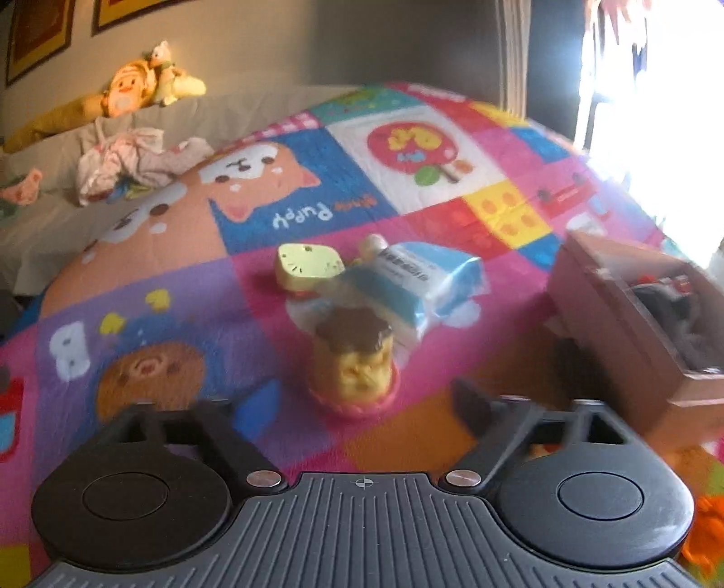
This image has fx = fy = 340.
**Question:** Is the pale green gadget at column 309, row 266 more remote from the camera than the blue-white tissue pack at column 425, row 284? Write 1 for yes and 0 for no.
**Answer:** 1

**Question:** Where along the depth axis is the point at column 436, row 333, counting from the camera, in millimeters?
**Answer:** 246

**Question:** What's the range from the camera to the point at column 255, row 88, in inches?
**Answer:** 43.3

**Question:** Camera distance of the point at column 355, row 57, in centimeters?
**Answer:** 107.7

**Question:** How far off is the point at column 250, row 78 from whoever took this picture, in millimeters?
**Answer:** 1080

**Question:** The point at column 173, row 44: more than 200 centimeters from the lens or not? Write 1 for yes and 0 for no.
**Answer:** 0

